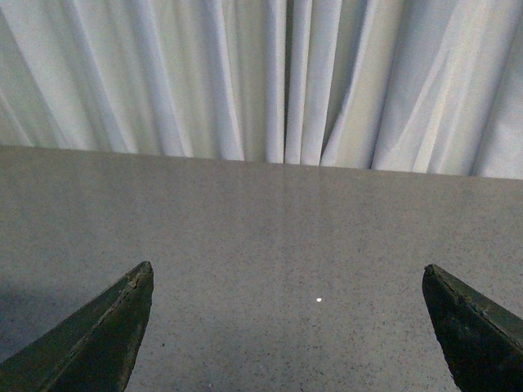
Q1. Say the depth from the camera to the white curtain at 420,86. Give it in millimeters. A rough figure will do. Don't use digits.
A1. five hundred ten millimetres

